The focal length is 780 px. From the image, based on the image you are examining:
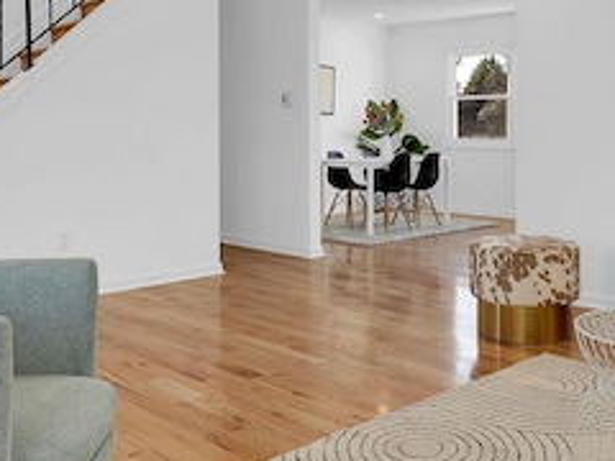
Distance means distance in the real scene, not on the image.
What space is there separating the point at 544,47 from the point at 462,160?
5379 millimetres

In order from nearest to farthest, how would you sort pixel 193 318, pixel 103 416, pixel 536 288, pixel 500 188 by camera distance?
1. pixel 103 416
2. pixel 536 288
3. pixel 193 318
4. pixel 500 188

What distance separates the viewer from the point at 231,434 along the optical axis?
10.00 feet

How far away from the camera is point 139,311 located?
5.01 metres

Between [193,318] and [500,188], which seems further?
[500,188]

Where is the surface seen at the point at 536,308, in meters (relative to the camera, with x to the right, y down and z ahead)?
(1.18, 0.38, 4.07)

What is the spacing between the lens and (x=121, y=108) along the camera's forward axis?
5.51m

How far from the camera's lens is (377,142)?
9.43 metres

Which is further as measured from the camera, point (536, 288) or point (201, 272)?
point (201, 272)

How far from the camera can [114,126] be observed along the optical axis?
549 cm

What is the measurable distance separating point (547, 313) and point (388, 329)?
2.91ft

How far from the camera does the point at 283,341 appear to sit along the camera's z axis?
14.0ft

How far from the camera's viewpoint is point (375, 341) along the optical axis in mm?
4243

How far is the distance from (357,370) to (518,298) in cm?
94

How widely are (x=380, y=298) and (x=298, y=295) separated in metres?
0.55

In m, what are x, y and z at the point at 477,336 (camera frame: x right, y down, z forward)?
(0.91, 0.55, 4.28)

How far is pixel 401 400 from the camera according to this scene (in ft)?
11.0

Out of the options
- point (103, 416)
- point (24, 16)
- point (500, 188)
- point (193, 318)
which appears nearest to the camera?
point (103, 416)

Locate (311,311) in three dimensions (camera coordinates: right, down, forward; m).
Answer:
(0.03, 0.47, 4.95)

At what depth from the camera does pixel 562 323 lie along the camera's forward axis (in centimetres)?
419

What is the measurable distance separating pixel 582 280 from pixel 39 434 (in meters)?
3.87

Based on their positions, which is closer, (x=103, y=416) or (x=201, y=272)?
(x=103, y=416)

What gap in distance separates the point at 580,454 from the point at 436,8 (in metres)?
6.99
